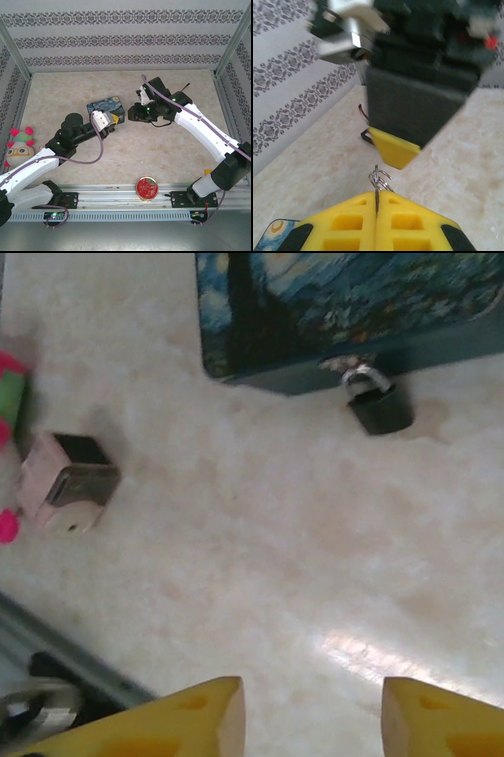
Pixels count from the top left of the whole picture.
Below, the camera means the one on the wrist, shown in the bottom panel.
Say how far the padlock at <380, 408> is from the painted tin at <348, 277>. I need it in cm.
About 7.6 cm.

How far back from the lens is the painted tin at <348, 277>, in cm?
About 24.5 cm.

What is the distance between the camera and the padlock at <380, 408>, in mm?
About 289 mm.

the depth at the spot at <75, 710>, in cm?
About 48.3 cm.

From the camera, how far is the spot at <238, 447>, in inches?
About 15.4 in.

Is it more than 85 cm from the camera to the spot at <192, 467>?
No.

